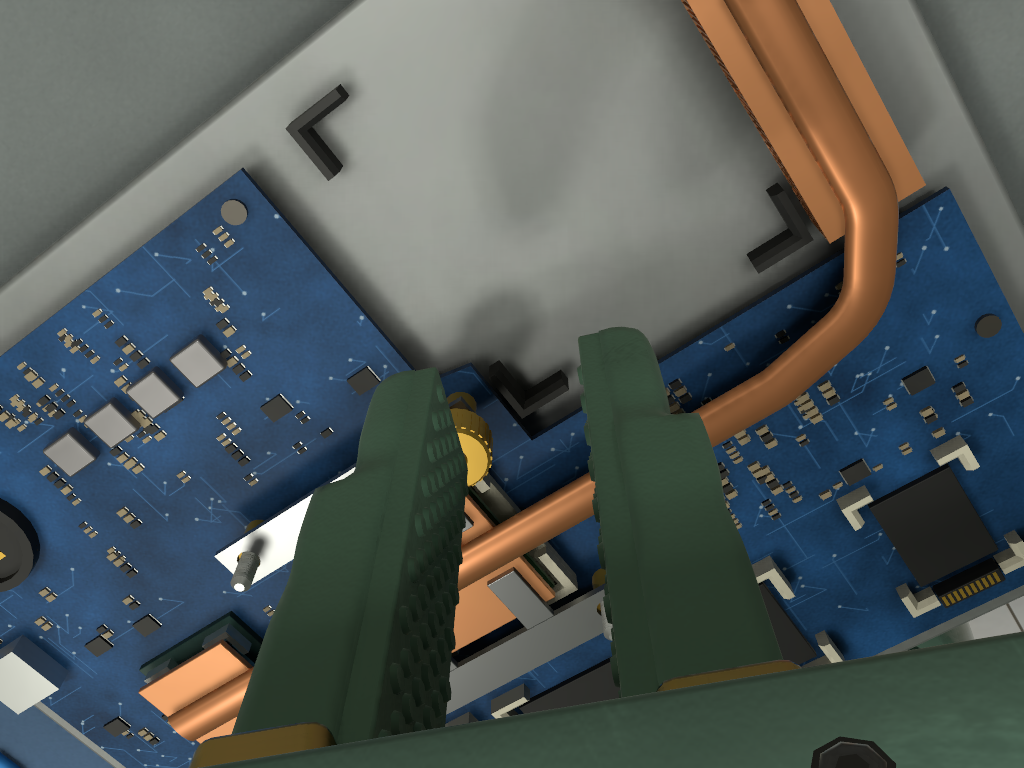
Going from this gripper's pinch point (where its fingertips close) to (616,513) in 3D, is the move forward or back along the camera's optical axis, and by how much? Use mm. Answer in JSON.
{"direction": "back", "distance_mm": 48}

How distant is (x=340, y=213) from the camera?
0.590ft

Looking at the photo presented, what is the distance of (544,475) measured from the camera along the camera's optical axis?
201 mm

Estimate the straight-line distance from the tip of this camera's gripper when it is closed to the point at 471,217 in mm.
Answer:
45

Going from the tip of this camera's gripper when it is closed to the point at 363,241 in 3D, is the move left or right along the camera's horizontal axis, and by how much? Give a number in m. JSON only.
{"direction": "left", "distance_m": 0.030}

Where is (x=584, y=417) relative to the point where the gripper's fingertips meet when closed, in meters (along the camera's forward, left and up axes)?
(0.041, -0.013, -0.004)

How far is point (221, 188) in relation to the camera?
6.77 inches

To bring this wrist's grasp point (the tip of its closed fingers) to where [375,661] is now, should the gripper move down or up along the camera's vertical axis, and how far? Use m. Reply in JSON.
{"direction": "down", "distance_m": 0.024}

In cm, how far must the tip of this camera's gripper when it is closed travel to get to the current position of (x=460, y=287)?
4.2

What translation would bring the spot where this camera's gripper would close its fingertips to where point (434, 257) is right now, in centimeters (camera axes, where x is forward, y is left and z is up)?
(3.1, 1.6, 2.7)

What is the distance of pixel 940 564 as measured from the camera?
0.686 feet

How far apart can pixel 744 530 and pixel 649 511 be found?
0.112 metres

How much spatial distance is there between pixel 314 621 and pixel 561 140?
0.345ft

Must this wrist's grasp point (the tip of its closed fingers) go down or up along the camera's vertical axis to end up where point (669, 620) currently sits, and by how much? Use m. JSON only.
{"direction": "down", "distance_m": 0.018}

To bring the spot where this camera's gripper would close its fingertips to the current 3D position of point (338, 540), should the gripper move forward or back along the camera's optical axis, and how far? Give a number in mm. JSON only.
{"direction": "back", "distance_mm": 41}

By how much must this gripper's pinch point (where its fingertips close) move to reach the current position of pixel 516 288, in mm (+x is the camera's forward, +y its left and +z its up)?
(34, 1, 22)

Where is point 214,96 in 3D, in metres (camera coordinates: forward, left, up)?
(0.180, 0.056, 0.054)

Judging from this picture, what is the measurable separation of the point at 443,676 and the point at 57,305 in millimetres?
122

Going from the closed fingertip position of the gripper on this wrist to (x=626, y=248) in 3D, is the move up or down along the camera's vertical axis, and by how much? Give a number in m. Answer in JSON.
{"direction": "up", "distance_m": 0.029}

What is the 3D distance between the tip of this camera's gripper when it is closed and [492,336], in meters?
0.041
